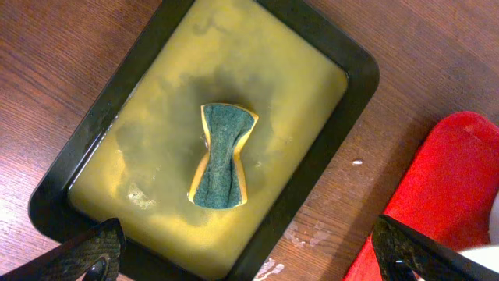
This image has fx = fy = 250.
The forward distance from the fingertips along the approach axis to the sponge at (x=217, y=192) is 11 cm.
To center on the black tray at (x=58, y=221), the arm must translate left.
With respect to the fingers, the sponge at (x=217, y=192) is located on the left.
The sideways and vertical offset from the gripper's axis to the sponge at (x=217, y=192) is 3 cm to the left and 6 cm down.
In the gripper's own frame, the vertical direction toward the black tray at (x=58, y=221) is down.
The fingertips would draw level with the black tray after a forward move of 8 cm.
